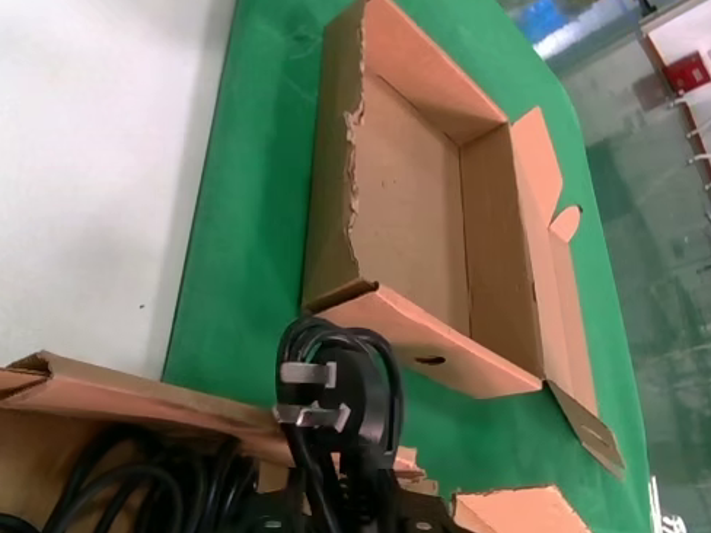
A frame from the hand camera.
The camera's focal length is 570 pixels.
**Question:** closest to cam between pixel (10, 201) and pixel (625, 18)? Reply in plain English.
**Answer:** In the depth comparison of pixel (10, 201) and pixel (625, 18), the closer one is pixel (10, 201).

**Question:** Tell me how much more distant pixel (619, 227) is than pixel (251, 358). Reply in plain English.
**Answer:** Relative to the camera, pixel (619, 227) is deeper than pixel (251, 358) by 340.3 cm.

**Question:** distance camera pixel (290, 147)
Reply in plain English.
**Answer:** Pixel (290, 147) appears at a camera distance of 35.3 cm.

